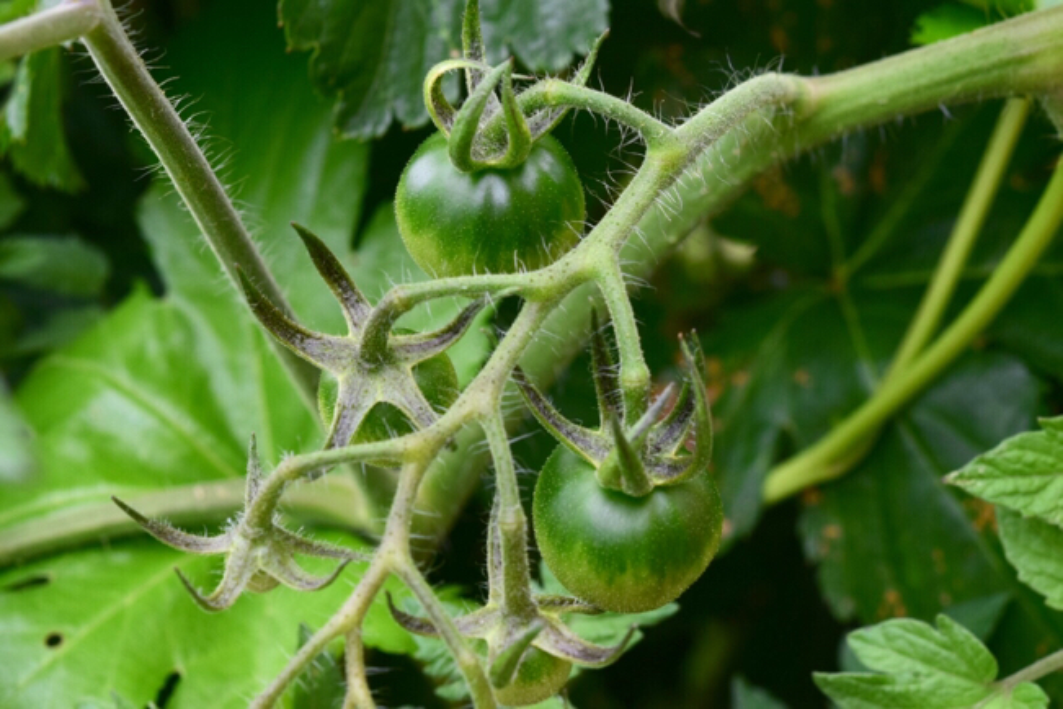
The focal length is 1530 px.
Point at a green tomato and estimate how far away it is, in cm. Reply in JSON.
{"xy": [489, 211], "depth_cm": 16.1}
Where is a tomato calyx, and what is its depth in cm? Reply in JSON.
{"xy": [249, 551], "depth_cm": 15.0}
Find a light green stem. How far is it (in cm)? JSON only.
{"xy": [964, 232], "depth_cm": 24.7}
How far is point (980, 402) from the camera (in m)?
0.263
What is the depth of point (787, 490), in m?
0.264
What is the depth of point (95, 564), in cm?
24.8
